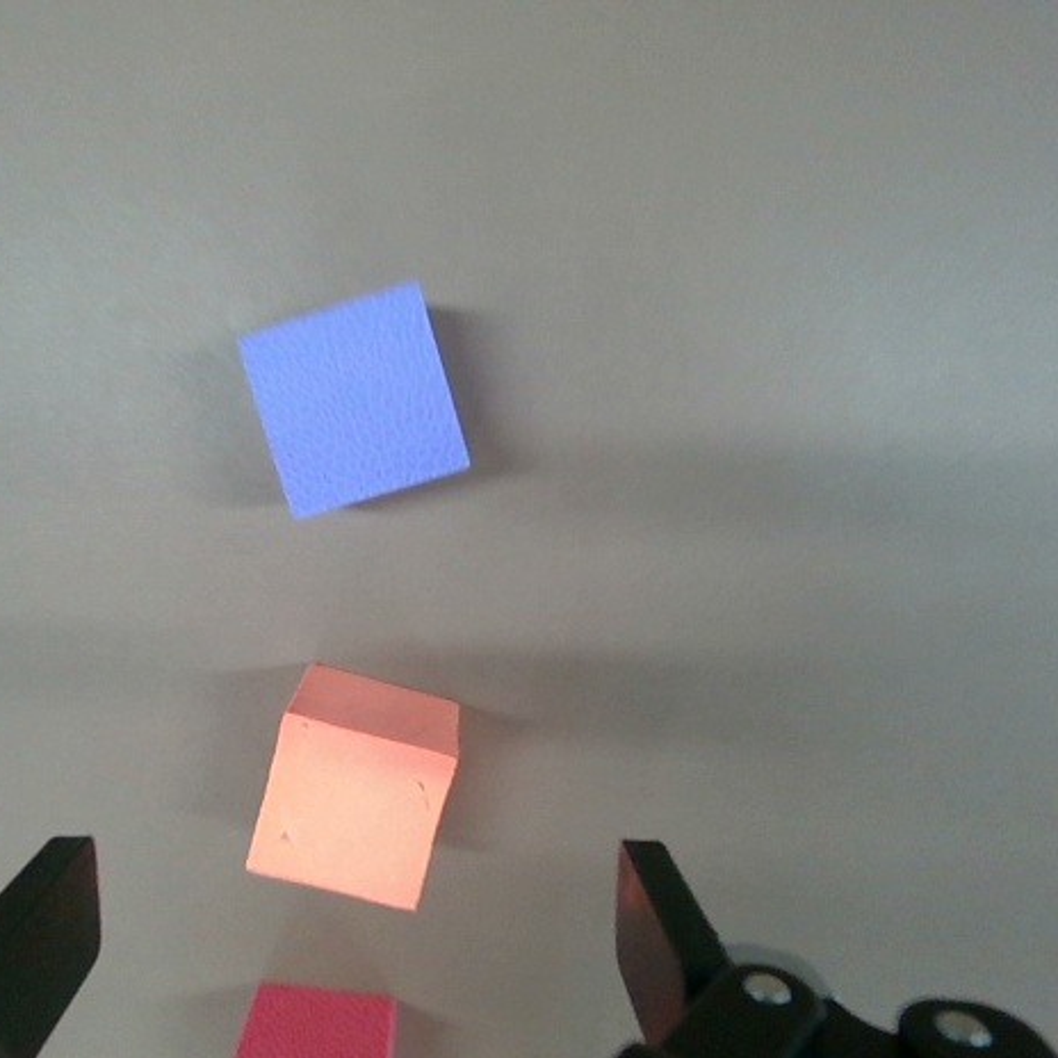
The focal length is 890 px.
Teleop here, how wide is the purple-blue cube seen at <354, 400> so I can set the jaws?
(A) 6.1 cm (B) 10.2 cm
(A)
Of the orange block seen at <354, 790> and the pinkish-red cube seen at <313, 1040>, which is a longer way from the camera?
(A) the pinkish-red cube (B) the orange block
(A)
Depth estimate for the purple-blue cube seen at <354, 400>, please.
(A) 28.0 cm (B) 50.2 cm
(A)
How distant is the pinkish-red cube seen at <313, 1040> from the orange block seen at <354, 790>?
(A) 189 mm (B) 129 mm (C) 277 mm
(B)
